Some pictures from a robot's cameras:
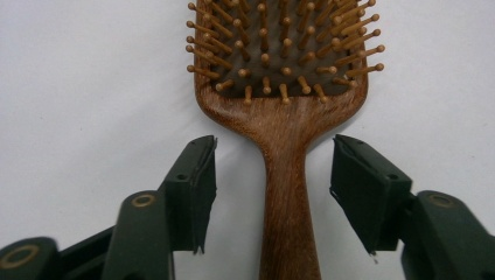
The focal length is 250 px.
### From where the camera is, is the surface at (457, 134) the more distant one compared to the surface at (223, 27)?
Yes

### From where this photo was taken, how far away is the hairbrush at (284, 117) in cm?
Around 11.2 cm

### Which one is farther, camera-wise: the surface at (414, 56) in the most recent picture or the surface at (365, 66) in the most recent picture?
The surface at (414, 56) in the most recent picture

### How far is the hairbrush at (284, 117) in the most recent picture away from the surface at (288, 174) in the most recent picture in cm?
Around 2.5 cm

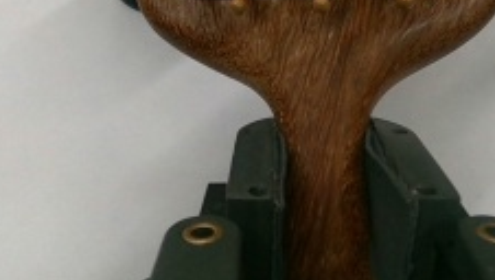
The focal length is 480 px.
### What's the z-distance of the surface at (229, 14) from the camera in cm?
Around 8.6 cm

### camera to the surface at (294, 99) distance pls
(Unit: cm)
Around 8.5 cm

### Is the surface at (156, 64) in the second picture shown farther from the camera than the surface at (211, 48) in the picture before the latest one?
Yes

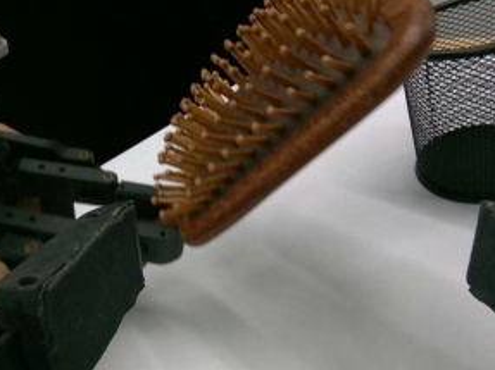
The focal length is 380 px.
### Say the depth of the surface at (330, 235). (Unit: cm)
Around 24.4 cm

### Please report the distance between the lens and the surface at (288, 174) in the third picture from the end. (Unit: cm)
Around 10.6 cm

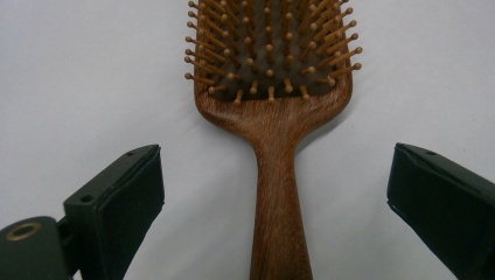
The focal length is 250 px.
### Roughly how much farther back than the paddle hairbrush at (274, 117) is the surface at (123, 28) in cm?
Around 5.0 cm

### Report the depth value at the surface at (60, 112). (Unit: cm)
Around 15.5 cm

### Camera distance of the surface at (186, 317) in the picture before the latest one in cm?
Around 23.1 cm

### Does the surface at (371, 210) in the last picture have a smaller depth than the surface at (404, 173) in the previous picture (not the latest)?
Yes

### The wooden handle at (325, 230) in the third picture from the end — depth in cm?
Around 8.1 cm

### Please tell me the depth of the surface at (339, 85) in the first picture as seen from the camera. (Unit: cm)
Around 10.8 cm

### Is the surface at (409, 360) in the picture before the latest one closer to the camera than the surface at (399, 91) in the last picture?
No

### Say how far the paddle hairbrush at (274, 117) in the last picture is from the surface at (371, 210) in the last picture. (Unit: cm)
Around 6.3 cm

